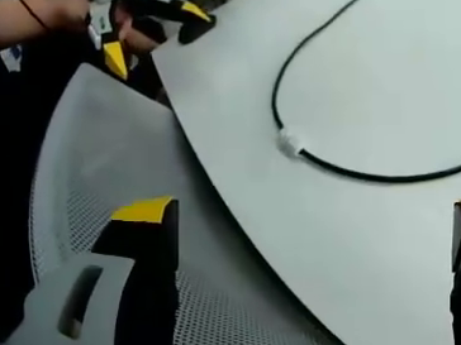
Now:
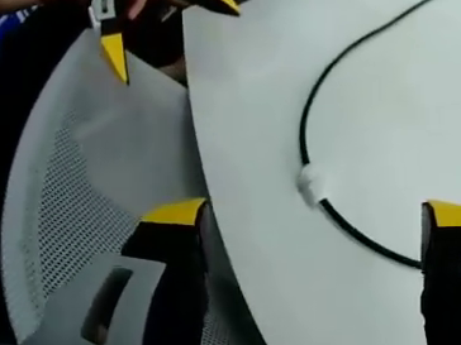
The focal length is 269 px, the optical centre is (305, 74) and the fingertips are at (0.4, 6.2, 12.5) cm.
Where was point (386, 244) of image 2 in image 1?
[365, 171]
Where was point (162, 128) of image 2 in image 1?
[157, 144]
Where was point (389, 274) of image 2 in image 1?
[374, 194]
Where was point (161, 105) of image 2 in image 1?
[153, 122]
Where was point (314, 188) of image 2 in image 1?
[293, 143]
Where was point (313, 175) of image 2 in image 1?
[290, 134]
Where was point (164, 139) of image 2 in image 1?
[159, 152]
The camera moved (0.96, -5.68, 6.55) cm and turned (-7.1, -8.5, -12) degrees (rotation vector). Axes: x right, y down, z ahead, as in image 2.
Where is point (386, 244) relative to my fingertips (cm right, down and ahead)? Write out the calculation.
In image 1: (365, 171)
Lens distortion: too large to triangulate
Depth by eye ≈ 16.9 cm
Right of the camera ≈ 6.2 cm
Down from the camera ≈ 13.1 cm
From the fingertips = (right, down, depth) - fingertips = (6.2, 13.1, 16.9) - (0.4, 6.2, 12.5) = (5.8, 6.9, 4.4) cm
Between the fingers? no
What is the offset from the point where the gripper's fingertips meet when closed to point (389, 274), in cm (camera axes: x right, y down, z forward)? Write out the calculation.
In image 1: (374, 194)
Lens distortion: too large to triangulate
Depth by eye ≈ 15.1 cm
Right of the camera ≈ 6.2 cm
Down from the camera ≈ 14.9 cm
From the fingertips = (right, down, depth) - fingertips = (6.2, 14.9, 15.1) - (0.4, 6.2, 12.5) = (5.8, 8.7, 2.6) cm
Between the fingers? no
